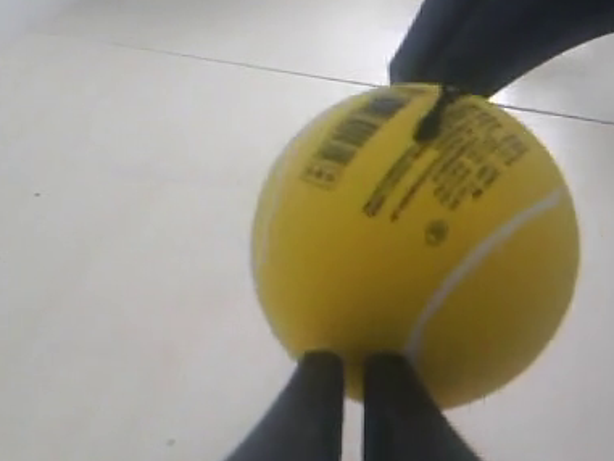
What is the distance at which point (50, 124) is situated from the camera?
2.425ft

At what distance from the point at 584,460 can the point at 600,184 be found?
31.8cm

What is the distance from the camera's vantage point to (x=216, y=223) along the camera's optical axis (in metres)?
0.61

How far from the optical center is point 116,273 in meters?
0.55

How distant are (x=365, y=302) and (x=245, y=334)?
1.263ft

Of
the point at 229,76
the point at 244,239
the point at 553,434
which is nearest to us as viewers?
the point at 553,434

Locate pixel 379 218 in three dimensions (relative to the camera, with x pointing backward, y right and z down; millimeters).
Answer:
(-123, 11, -2)

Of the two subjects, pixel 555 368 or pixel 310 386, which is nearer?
pixel 310 386

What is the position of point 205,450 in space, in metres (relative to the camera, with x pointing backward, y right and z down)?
(-0.424, -0.053, 0.116)

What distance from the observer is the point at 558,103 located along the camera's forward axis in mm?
810

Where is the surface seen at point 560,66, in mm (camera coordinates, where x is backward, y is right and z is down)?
(-893, 290, -188)

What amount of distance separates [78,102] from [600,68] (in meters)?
0.57

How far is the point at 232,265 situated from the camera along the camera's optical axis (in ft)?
1.85

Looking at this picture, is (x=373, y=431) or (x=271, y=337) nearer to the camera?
(x=373, y=431)

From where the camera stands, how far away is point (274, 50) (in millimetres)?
919

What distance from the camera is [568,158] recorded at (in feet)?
2.33

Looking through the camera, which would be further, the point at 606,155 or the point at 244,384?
the point at 606,155

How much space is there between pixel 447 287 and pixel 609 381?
1.290 ft

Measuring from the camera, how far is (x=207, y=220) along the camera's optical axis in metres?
0.61

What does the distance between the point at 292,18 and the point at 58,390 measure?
0.67 m

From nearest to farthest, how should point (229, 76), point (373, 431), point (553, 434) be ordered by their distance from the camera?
point (373, 431), point (553, 434), point (229, 76)

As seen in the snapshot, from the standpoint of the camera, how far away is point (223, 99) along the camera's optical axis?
0.80m

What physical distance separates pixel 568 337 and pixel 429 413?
0.44 metres
